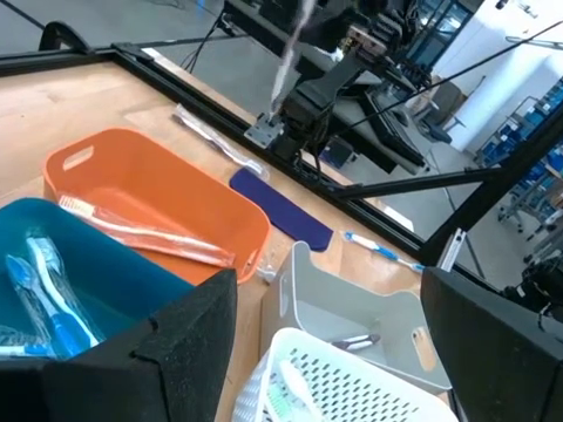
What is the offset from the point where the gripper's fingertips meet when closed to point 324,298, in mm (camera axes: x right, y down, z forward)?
(40, 89, 362)

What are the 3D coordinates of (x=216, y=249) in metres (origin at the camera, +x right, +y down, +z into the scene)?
(-0.074, 0.044, 0.438)

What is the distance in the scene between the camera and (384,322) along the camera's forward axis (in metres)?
0.48

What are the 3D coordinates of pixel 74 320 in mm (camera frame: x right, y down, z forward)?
(-151, 80, 279)

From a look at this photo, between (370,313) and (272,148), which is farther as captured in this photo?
(272,148)

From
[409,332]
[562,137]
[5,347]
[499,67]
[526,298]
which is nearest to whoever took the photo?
[5,347]

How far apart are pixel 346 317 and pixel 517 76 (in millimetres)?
5069

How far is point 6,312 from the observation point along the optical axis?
277 mm

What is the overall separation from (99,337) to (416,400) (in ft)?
0.88

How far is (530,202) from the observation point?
184.23 inches

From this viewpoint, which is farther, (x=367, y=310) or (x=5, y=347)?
(x=367, y=310)

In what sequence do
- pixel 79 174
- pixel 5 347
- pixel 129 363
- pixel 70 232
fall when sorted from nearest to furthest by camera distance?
pixel 129 363 < pixel 5 347 < pixel 70 232 < pixel 79 174

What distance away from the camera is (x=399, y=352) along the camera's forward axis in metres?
0.44

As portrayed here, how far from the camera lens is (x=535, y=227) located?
182.63 inches

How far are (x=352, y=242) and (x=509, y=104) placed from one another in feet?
16.07

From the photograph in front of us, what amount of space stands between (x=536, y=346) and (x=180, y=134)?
2.081ft

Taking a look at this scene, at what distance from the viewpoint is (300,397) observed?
0.971 feet

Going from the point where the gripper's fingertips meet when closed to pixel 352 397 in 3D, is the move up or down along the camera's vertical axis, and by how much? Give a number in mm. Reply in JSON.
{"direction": "down", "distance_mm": 142}

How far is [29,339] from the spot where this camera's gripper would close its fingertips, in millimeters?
260

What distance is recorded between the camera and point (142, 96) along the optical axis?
0.67m

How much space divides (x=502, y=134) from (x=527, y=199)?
891mm

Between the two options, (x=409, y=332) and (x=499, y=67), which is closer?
(x=409, y=332)

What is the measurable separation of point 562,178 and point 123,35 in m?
4.46

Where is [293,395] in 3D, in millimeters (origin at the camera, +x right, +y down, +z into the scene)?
(10, 146, 297)

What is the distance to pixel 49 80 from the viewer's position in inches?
21.79

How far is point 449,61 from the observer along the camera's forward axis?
14.680 ft

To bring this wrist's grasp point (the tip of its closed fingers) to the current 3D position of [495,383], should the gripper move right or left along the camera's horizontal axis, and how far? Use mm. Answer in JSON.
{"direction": "right", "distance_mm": 28}
